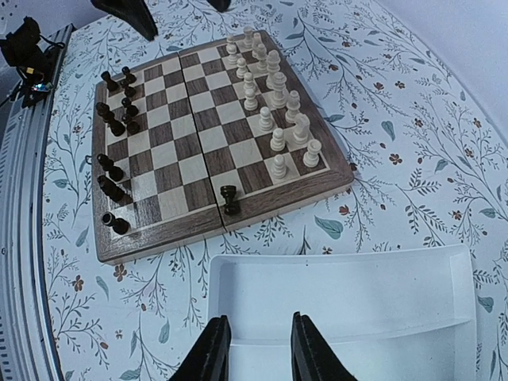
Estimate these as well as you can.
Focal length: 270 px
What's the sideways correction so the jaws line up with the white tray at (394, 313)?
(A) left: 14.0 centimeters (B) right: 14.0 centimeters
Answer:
(B)
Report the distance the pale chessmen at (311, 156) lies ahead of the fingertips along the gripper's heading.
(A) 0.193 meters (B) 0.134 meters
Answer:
(A)
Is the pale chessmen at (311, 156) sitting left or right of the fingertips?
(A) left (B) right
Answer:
(B)
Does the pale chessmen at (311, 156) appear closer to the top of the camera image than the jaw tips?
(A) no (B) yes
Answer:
(B)
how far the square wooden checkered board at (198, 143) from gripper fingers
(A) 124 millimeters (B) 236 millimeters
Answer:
(B)
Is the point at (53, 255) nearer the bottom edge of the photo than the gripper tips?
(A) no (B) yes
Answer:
(A)
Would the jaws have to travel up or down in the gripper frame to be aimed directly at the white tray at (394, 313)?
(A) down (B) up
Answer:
(A)
